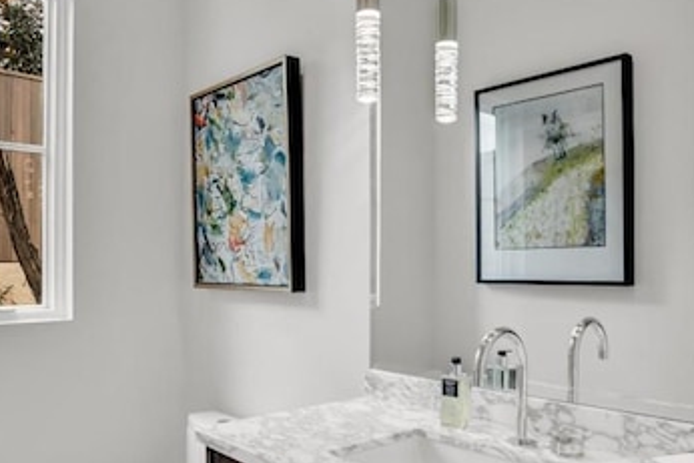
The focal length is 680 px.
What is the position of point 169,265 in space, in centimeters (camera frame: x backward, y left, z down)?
(-260, 70, 14)

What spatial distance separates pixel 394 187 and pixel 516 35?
0.48m

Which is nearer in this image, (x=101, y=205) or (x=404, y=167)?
(x=404, y=167)

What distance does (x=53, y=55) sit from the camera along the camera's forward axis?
2.37m

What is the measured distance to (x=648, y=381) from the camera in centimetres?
135

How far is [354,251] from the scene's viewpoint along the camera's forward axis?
1.94 meters

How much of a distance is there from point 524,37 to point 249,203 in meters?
1.04

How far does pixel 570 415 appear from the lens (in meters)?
1.43

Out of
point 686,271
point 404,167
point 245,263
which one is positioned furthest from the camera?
point 245,263

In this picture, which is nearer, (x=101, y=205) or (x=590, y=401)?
(x=590, y=401)

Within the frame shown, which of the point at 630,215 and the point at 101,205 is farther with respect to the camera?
the point at 101,205

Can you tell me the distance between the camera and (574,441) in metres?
1.36

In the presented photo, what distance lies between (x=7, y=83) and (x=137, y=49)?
0.49 m

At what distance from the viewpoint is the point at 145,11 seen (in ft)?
8.41

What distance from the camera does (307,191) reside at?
210 cm

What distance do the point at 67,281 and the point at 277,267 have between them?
31.5 inches

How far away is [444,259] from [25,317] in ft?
4.86

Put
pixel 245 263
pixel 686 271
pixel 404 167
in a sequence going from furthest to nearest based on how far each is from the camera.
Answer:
pixel 245 263, pixel 404 167, pixel 686 271

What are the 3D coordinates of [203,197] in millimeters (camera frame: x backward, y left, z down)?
(-2475, 535, -124)

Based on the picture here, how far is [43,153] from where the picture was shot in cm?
235

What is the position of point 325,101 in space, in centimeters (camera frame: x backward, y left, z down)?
(-204, 7, -38)

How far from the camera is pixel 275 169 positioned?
7.08 feet

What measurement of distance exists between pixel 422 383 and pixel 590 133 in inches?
28.3
